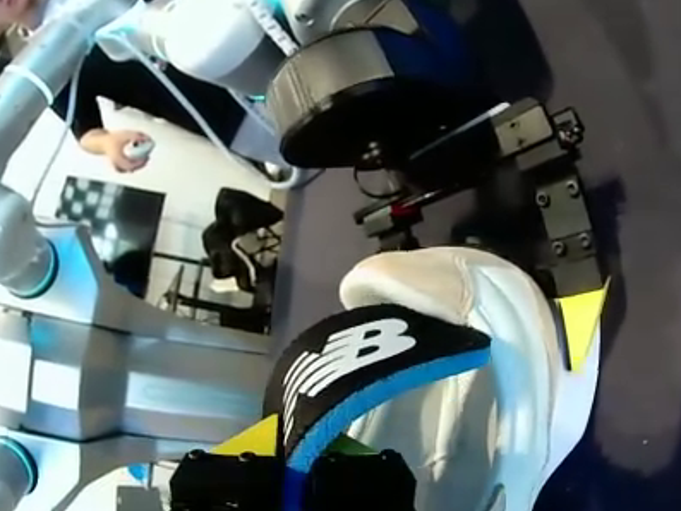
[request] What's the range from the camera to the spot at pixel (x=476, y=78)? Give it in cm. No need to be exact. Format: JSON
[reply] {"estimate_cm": 13}
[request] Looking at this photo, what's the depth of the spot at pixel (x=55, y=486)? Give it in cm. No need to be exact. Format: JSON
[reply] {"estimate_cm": 41}
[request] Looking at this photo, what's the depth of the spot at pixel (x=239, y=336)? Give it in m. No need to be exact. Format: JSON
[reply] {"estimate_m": 0.86}
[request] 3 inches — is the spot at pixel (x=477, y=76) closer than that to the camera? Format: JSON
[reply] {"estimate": false}
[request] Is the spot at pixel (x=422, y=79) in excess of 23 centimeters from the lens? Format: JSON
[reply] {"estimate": false}
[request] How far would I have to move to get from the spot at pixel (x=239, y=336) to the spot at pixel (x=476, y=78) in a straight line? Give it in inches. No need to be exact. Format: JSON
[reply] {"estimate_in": 33}
